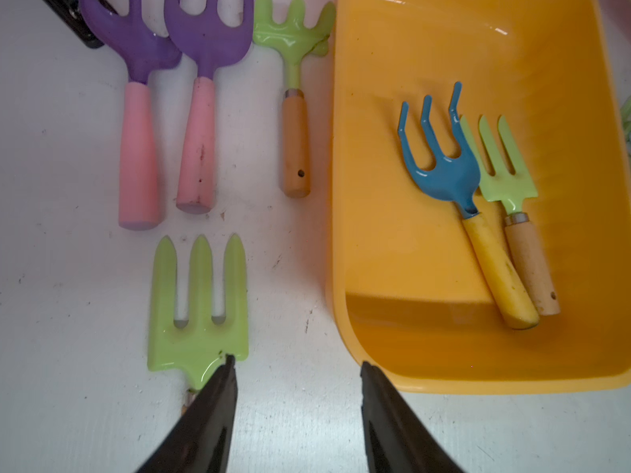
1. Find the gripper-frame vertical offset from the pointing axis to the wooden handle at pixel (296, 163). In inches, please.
1.4 up
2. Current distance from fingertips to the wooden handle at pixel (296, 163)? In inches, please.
6.2
